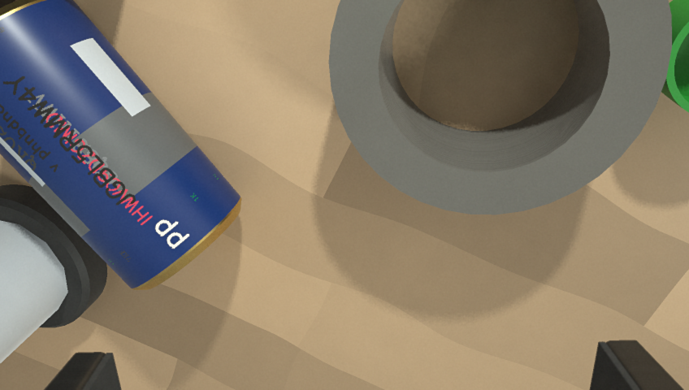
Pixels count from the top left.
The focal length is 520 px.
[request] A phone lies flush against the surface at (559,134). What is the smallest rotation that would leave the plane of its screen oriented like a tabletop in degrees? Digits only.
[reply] 90
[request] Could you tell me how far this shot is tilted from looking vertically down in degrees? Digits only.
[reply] 28
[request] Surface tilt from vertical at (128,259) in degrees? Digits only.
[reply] 85
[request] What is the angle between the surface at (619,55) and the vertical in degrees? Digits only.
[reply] 90
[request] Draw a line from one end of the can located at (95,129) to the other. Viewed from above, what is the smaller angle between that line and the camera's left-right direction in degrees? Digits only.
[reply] 52
